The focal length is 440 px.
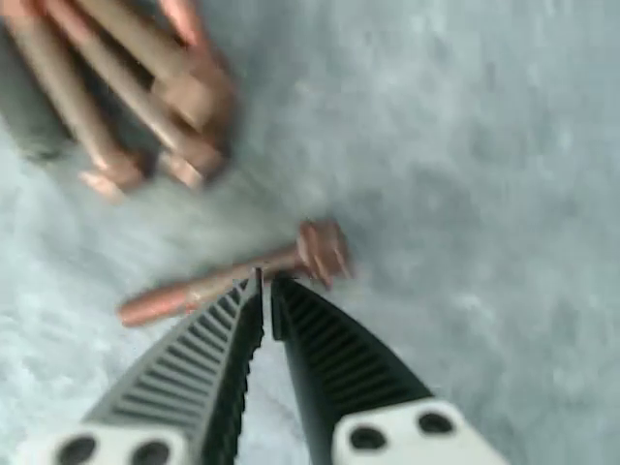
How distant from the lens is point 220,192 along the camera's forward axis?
134 millimetres

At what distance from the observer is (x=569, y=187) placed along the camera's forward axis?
0.123 metres

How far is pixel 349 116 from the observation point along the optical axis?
12.3cm

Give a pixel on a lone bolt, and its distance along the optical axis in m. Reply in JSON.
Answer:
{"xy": [315, 254], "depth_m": 0.129}

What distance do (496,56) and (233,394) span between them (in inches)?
4.15

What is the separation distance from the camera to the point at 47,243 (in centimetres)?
14.5

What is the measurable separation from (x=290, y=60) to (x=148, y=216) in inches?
2.53

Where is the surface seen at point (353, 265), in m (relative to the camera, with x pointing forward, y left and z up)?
(0.137, -0.016, -0.011)

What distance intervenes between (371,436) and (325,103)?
0.086 meters

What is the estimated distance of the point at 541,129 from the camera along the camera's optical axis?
11.9cm

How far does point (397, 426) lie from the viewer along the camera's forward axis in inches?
2.82

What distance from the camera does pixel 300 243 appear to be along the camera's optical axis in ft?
0.431

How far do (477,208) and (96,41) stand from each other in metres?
0.115

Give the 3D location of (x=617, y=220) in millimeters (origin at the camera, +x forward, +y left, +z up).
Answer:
(124, -90, 3)

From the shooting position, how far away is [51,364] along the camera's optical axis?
0.159m
